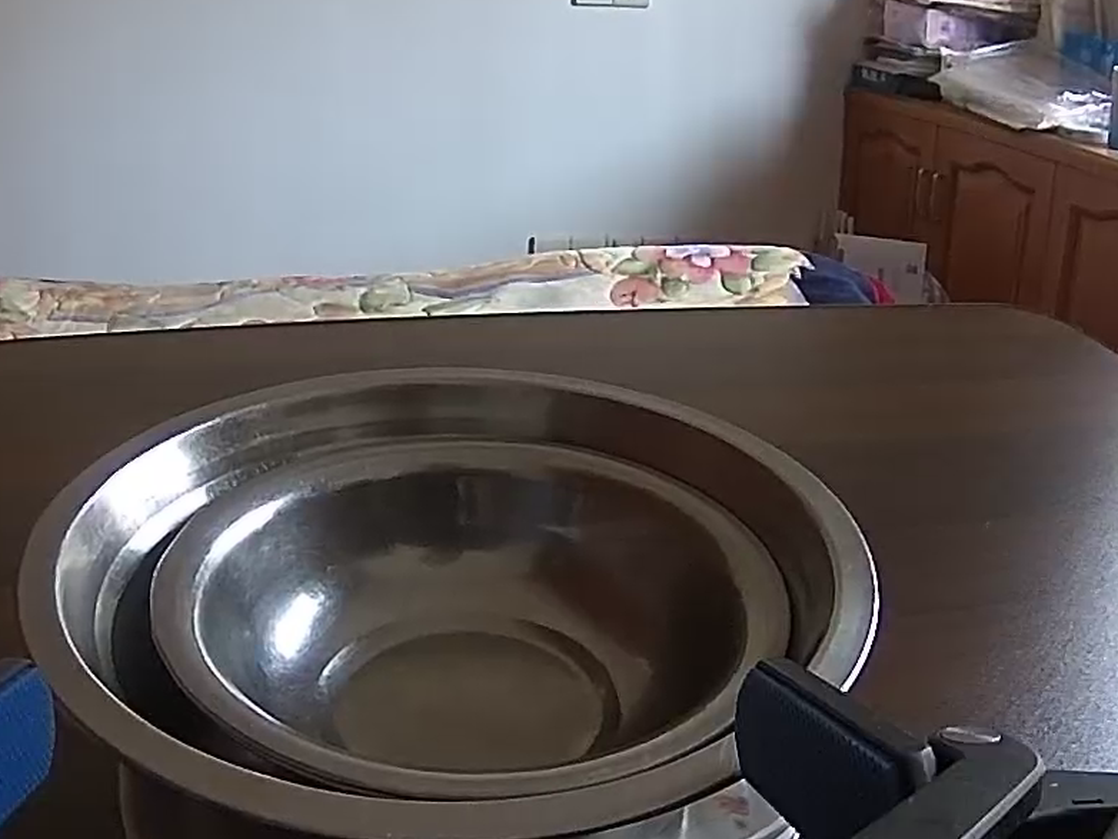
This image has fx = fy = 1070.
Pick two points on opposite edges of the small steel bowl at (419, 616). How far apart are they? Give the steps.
True size: about 12.7 cm
Edge pixels: (152, 618), (788, 618)
Size in pixels = 788 - 152 = 636 px
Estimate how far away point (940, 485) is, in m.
0.398
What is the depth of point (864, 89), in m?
2.195
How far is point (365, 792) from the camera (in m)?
0.163
